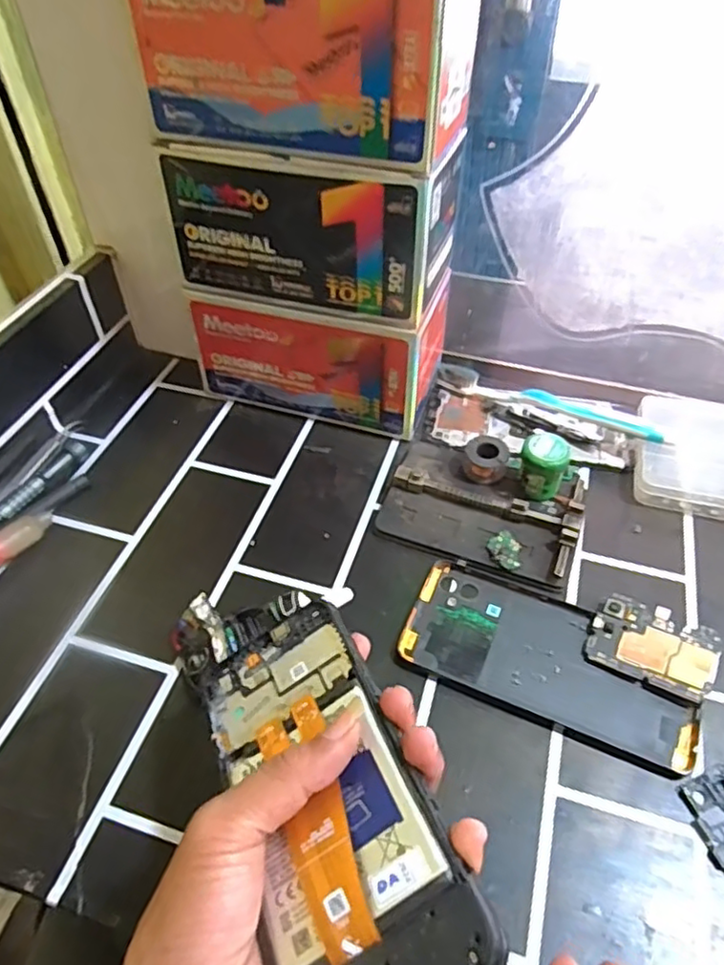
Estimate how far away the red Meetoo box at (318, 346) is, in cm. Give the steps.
Edges: (200, 370), (442, 353)
Physical size ≈ 19.0 cm
Size in pixels = √((442 - 200)² + (370 - 353)²) = 243 px
Focal length ≈ 630 px
Depth = focal length × physical size / size in pixels = 630 × 19.0 / 243 = 49.3 cm
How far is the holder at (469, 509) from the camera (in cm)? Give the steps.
Edges: (391, 477), (581, 533)
Physical size ≈ 13.6 cm
Size in pixels = √((581 - 391)² + (533 - 477)²) = 198 px
Depth = focal length × physical size / size in pixels = 630 × 13.6 / 198 = 43.3 cm
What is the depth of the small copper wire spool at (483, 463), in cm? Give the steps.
Edges: (485, 435), (485, 485)
Physical size ≈ 3.5 cm
Size in pixels = 485 - 435 = 50 px
Depth = focal length × physical size / size in pixels = 630 × 3.5 / 50 = 44.1 cm
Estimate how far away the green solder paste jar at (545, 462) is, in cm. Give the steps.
Edges: (543, 431), (543, 502)
Physical size ≈ 4.8 cm
Size in pixels = 502 - 431 = 71 px
Depth = focal length × physical size / size in pixels = 630 × 4.8 / 71 = 42.6 cm
